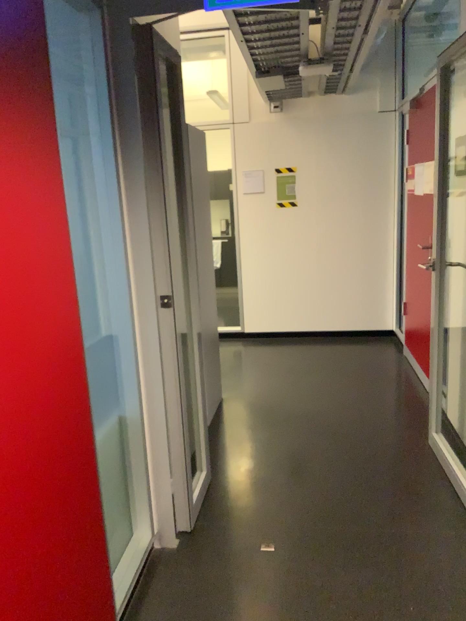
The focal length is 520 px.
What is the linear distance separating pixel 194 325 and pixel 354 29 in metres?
1.95

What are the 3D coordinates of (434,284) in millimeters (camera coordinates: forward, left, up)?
(3113, -1211, 119)

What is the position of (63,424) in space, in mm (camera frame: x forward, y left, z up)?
(1418, 460, -329)

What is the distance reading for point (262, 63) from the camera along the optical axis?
3.36m

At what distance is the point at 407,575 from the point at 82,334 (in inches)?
61.4

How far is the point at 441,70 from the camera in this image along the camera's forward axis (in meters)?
2.53

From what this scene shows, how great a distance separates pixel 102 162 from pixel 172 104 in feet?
1.71

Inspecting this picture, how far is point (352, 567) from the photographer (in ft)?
6.72

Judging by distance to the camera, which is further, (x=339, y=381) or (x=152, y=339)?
(x=339, y=381)

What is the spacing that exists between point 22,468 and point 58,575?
374mm

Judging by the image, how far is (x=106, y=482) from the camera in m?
2.06

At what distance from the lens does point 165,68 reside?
84.1 inches

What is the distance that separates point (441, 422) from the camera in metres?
2.89

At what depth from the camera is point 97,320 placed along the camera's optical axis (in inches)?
80.7

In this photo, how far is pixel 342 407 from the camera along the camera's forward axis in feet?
11.7

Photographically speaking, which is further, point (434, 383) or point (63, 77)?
point (434, 383)

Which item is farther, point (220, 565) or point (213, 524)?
point (213, 524)

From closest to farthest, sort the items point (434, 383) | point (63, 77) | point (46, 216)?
point (46, 216) < point (63, 77) < point (434, 383)

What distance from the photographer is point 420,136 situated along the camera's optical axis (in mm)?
2762

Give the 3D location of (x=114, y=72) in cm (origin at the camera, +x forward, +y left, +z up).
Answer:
(187, 42, 83)

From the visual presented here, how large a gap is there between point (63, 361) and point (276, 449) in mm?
1899

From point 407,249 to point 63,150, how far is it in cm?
273

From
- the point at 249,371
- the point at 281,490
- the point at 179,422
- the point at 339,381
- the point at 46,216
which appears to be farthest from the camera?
the point at 249,371
